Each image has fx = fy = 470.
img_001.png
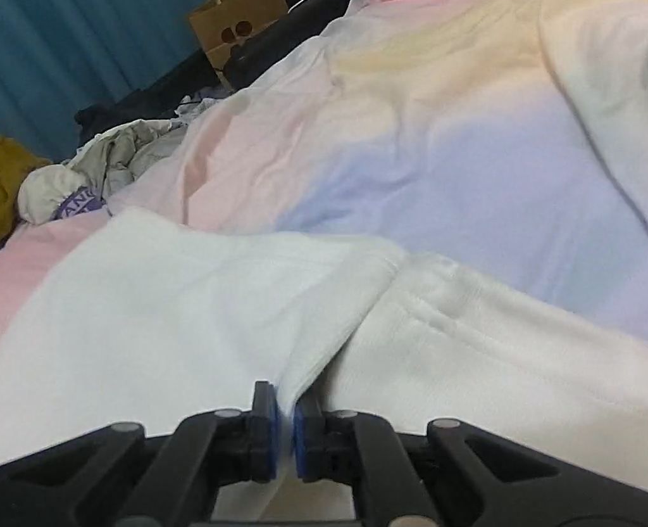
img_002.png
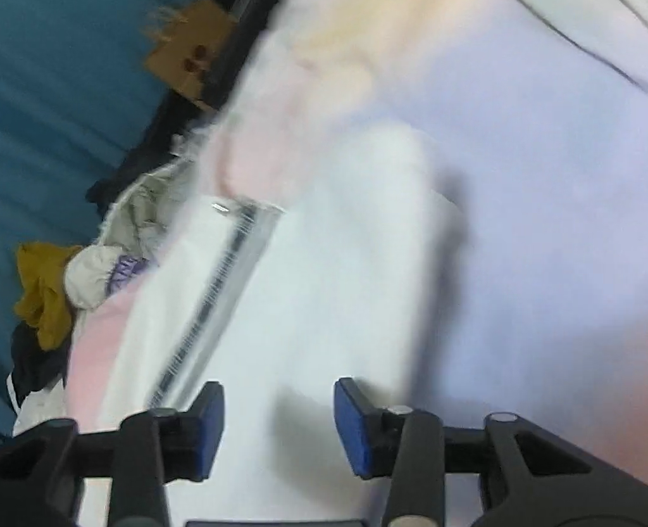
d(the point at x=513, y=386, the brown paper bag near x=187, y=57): 1.52 meters.
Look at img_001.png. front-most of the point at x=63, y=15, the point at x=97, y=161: The point at x=97, y=161.
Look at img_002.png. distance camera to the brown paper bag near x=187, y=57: 1.40 meters.
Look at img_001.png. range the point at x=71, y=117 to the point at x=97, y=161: 0.58 meters.
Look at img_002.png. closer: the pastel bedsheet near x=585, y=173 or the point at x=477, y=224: The pastel bedsheet near x=585, y=173.
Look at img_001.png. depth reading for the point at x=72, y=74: 1.32 meters.
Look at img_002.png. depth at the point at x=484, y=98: 0.23 meters.
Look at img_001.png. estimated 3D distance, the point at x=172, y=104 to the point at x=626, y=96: 1.45 meters.
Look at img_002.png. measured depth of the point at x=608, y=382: 0.13 meters.
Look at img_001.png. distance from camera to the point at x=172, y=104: 1.44 meters.
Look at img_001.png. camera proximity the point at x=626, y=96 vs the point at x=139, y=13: The point at x=626, y=96.
